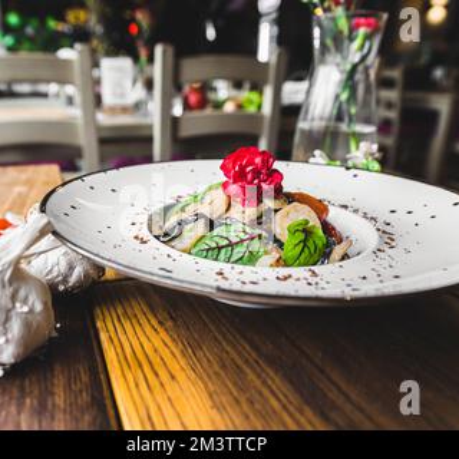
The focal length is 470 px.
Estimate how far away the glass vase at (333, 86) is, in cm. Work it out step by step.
Edges: (345, 14), (333, 162)
Actual size ≈ 28.6 cm
Size in the image = √((345 − 333)² + (162 − 14)²) = 148 px
Depth = focal length × actual size ÷ size in the image = 470 × 28.6 ÷ 148 = 90.8 cm
